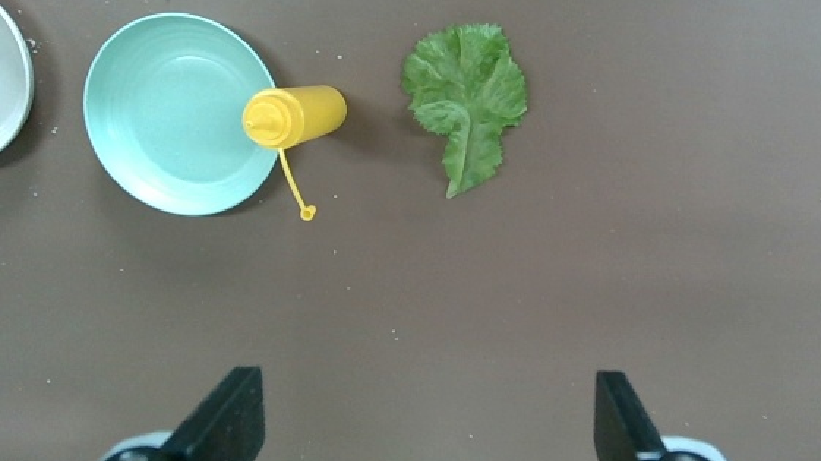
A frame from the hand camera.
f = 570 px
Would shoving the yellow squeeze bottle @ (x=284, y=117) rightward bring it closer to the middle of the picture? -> Yes.
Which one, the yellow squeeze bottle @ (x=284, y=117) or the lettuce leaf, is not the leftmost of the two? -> The lettuce leaf.
